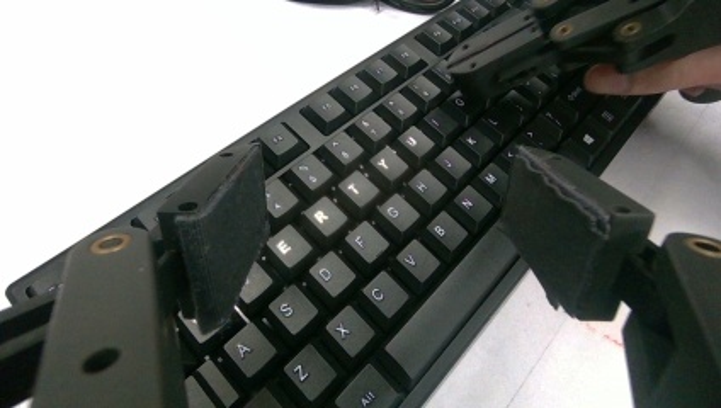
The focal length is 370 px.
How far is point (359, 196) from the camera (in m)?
0.154
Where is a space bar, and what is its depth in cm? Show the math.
Location: (417, 344)
Endpoints: (434, 293), (464, 320)
Size in the image = √((464 - 434)² + (320 - 293)²) = 40 px
Real size ≈ 1.5 cm
Distance from the camera = focal length × real size / size in the image = 370 × 1.5 / 40 = 13.9 cm
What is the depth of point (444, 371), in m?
0.133
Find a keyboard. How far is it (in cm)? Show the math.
Location: (388, 267)
Endpoints: (261, 126), (497, 308)
Size in the image = √((497 - 261)² + (308 - 126)²) = 298 px
Real size ≈ 12.7 cm
Distance from the camera = focal length × real size / size in the image = 370 × 12.7 / 298 = 15.8 cm
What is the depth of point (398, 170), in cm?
16.2
